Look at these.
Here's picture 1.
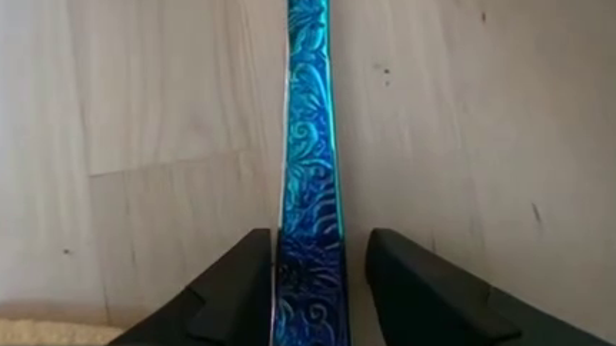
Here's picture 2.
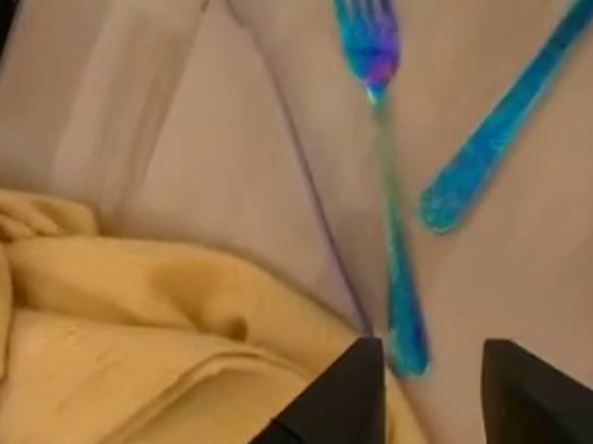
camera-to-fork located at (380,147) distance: 27.9 cm
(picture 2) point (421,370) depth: 27.0 cm
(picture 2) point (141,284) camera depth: 27.8 cm
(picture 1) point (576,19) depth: 9.8 cm
